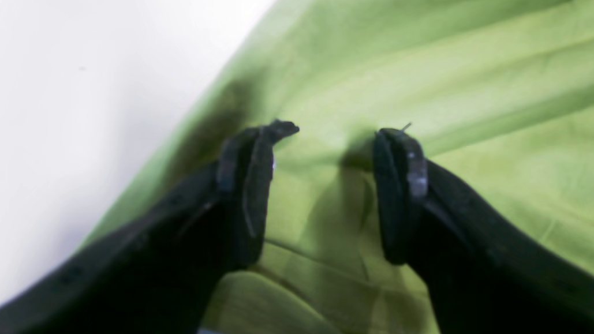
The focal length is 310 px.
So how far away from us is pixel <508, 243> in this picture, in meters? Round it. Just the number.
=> 0.06
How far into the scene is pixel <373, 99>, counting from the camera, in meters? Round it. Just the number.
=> 0.12
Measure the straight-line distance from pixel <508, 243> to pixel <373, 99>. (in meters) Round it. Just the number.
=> 0.08
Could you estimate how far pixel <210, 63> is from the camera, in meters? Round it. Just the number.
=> 0.14
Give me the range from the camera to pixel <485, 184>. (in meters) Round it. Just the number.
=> 0.12
